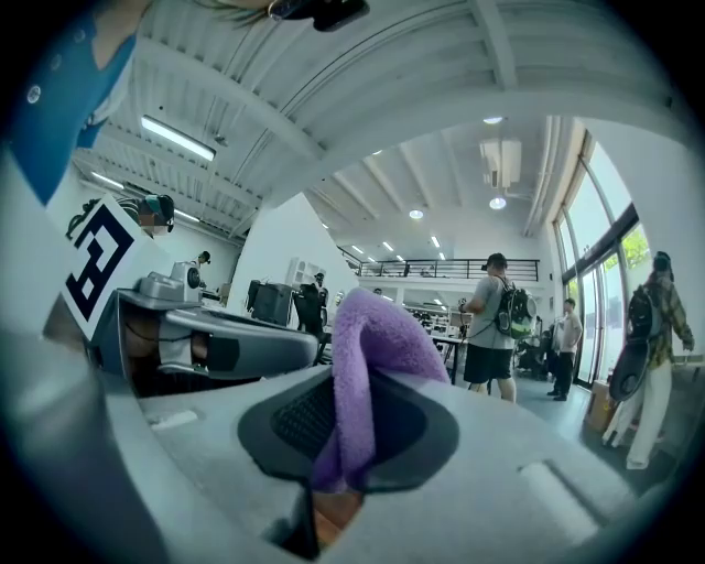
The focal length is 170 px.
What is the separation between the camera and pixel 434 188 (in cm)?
421.4

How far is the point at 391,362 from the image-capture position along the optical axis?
0.091 meters

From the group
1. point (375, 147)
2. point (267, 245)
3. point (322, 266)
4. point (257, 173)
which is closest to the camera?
point (375, 147)

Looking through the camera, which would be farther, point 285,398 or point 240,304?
point 240,304

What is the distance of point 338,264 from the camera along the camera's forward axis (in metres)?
5.051

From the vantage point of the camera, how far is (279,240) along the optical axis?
3.330 metres

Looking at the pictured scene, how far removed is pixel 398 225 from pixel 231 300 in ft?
17.342

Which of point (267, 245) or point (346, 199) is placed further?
point (346, 199)

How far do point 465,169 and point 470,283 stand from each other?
3737 millimetres

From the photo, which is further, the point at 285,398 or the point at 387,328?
the point at 387,328

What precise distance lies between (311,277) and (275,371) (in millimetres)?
4307

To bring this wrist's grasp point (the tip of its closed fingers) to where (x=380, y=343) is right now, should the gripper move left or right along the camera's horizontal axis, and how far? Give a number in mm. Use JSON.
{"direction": "right", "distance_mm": 22}

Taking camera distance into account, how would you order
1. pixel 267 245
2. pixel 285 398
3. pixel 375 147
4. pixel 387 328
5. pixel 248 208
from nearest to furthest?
pixel 285 398
pixel 387 328
pixel 375 147
pixel 267 245
pixel 248 208

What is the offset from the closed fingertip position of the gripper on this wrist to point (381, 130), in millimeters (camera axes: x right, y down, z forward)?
(272, -1528, 1162)

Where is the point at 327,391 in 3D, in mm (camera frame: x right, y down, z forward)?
(-14, 58, 79)

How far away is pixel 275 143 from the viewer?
1.713 meters

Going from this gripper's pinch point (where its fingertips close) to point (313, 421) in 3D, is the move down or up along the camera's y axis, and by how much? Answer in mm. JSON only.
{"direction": "down", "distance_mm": 20}

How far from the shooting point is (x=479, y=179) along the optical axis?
3377 millimetres

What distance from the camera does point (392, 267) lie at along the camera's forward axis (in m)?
6.373

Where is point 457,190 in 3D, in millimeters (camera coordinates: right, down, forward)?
(2982, -2674, 3986)

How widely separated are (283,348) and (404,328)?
0.080m

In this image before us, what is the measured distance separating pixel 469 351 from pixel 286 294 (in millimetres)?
2616

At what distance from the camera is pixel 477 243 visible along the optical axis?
194.16 inches

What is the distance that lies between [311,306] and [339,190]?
3.745 m

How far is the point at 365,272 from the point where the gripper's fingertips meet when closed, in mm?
6268

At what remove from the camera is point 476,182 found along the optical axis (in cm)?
352.8

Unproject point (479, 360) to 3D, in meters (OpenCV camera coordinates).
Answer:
(1.297, 0.809, 1.388)
